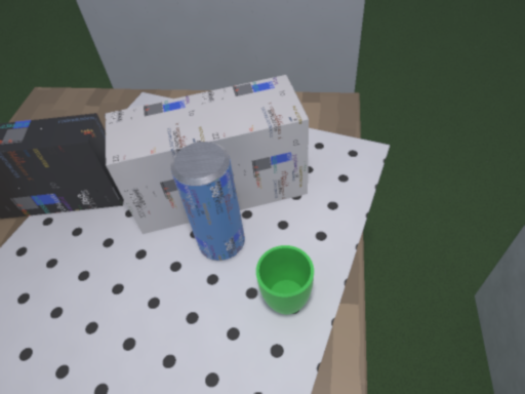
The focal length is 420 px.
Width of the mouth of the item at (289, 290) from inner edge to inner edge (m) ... 0.05
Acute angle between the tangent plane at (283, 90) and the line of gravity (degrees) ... 90
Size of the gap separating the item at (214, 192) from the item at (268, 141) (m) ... 0.01
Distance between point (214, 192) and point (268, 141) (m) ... 0.09
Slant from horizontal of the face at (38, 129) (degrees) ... 0
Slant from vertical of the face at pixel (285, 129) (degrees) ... 1
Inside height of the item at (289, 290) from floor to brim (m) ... 0.05
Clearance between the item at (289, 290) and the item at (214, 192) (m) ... 0.05
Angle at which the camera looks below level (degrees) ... 51
